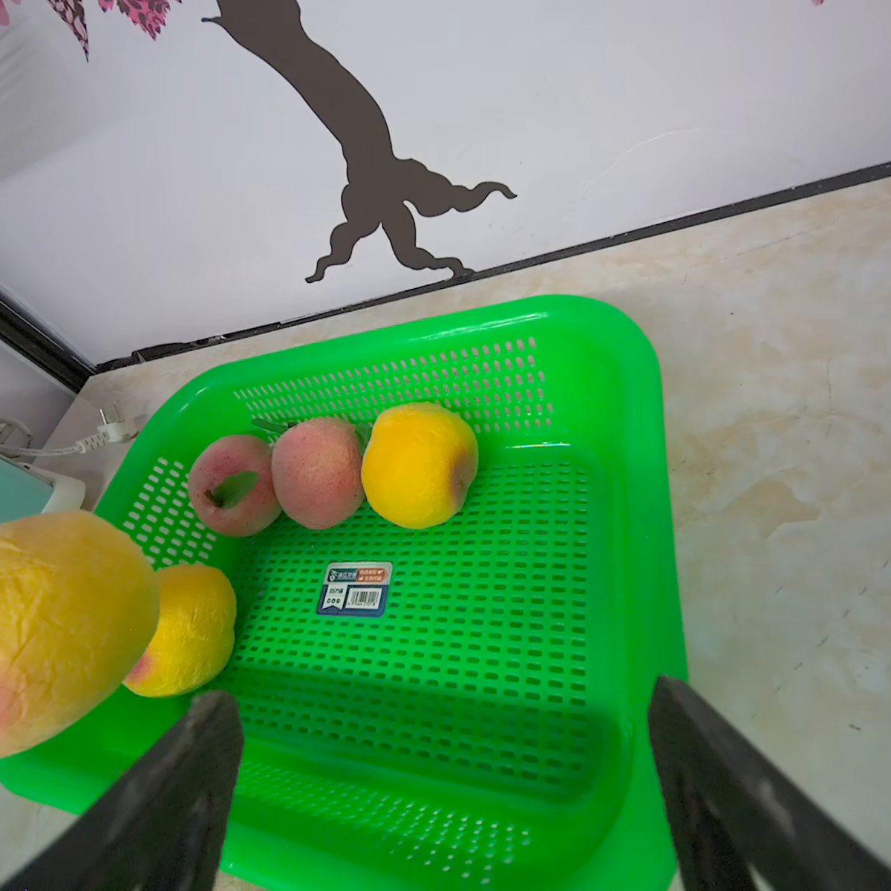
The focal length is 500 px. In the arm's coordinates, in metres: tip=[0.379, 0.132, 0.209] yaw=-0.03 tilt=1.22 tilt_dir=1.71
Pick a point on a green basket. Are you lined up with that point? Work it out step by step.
Green basket: pixel (447, 759)
Spot straight below the gripper: (613, 824)
Offset right in the picture ≈ -0.082 m
Offset up in the picture ≈ 0.029 m
Picture right, in the arm's axes = (cos(yaw), sin(yaw)) = (cos(-0.03), sin(-0.03)) = (1.000, -0.030)
Picture up, in the arm's axes = (-sin(yaw), cos(yaw)) = (0.030, 1.000)
Move = offset right × picture right + offset up × picture up = -0.082 × (1.000, -0.030) + 0.029 × (0.030, 1.000) = (-0.081, 0.031) m
Target = tip + move = (0.379, 0.132) + (-0.081, 0.031) = (0.298, 0.163) m
Length of the move = √((-0.081)² + 0.031²) = 0.087 m
Lined up (within 0.02 m)? 0.087 ≥ 0.02, so no
